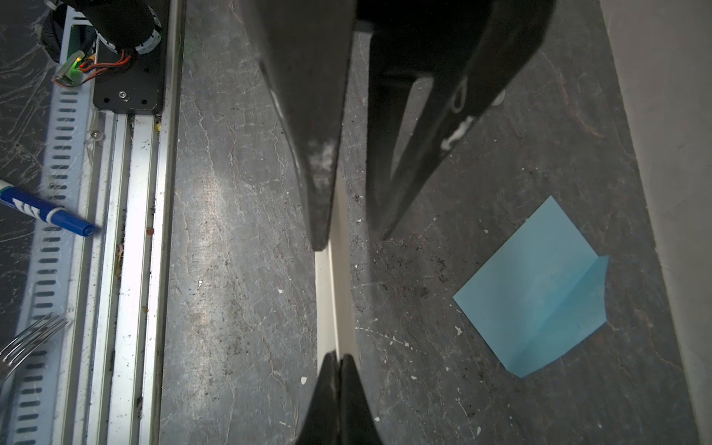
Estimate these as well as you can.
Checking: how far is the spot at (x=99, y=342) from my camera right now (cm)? 26.5
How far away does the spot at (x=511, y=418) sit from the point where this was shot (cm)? 31.7
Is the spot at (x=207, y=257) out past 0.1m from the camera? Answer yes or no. Yes
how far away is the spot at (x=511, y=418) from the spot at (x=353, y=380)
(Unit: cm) 37.4
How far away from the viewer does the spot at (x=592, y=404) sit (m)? 0.336
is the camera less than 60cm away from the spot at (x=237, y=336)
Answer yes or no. Yes
